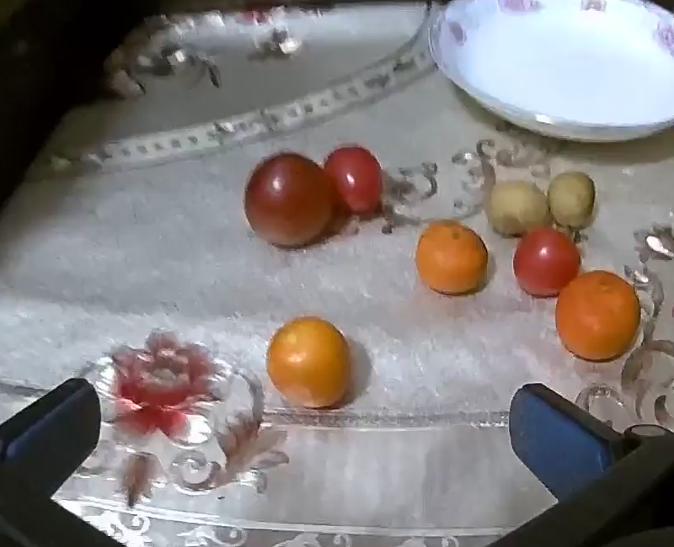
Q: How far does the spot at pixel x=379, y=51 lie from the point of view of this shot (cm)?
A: 39 cm
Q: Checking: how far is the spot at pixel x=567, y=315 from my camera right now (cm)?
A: 23 cm
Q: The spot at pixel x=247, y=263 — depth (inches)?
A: 11 in
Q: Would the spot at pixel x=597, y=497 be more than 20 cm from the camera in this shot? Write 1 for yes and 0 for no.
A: 0
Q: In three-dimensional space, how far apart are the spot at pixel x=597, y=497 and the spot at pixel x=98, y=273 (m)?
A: 0.26 m
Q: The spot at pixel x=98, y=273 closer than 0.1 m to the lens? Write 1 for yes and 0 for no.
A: 0
